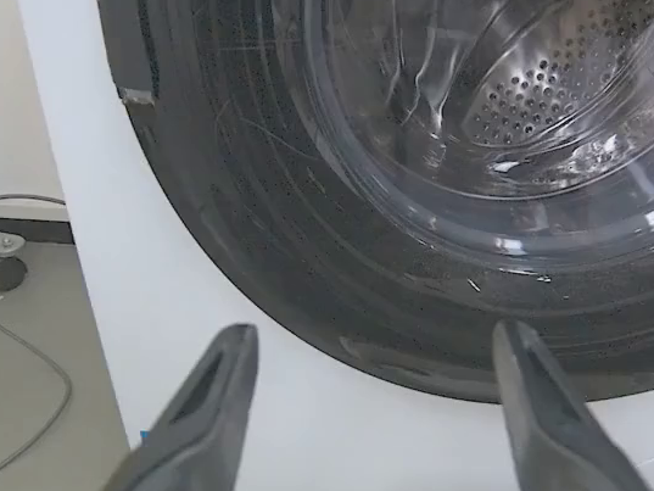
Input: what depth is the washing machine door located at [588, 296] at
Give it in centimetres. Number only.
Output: 39.7
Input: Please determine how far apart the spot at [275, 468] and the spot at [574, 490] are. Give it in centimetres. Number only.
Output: 50.9
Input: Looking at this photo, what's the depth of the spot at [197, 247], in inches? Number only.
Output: 16.5
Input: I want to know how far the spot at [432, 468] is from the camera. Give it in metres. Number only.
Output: 0.520
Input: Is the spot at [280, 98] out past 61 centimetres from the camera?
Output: no
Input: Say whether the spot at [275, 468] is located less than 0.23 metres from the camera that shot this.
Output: no
